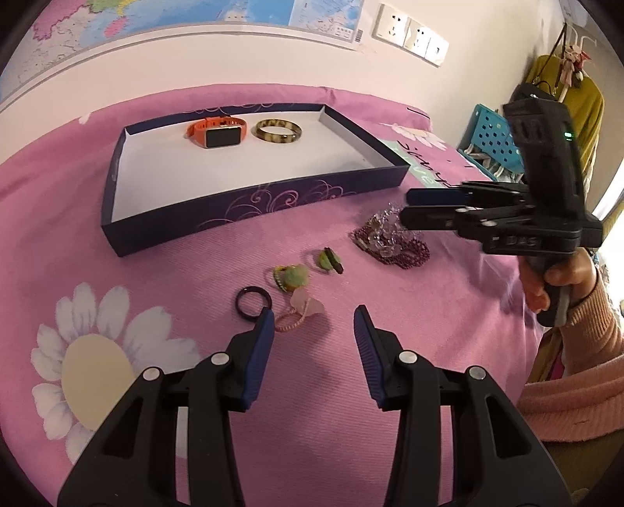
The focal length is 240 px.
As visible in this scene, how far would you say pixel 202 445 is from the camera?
0.040 m

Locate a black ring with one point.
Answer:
(254, 303)

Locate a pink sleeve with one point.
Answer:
[577,311]

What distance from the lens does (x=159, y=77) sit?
9.08 inches

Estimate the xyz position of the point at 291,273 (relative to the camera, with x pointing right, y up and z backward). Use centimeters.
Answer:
(-1.4, -1.3, -14.9)

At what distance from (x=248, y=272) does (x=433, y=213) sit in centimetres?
13.4

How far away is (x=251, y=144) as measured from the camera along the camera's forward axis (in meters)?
0.254

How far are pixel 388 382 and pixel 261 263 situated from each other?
0.114 m

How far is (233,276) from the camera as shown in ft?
0.484

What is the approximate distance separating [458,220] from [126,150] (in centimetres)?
33.1

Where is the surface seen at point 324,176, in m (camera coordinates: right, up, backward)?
(0.009, 0.062, -0.190)

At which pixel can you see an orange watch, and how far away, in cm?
[217, 132], 22.3 cm

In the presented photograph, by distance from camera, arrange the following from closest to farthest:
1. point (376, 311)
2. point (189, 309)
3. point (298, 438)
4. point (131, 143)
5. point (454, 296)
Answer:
point (298, 438) < point (189, 309) < point (376, 311) < point (454, 296) < point (131, 143)

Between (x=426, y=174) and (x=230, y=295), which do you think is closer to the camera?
(x=230, y=295)

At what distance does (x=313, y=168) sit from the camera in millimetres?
248

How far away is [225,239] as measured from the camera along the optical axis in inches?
6.50

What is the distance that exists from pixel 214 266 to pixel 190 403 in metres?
0.106

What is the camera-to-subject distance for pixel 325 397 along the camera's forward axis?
0.112 m

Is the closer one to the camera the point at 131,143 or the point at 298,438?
the point at 298,438

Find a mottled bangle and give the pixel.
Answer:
(278, 130)

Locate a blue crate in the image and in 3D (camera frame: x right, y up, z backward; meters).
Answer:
(491, 132), at (0.656, 0.443, -0.619)

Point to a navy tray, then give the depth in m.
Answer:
(249, 198), 0.166 m

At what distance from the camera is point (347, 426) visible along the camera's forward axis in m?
0.103
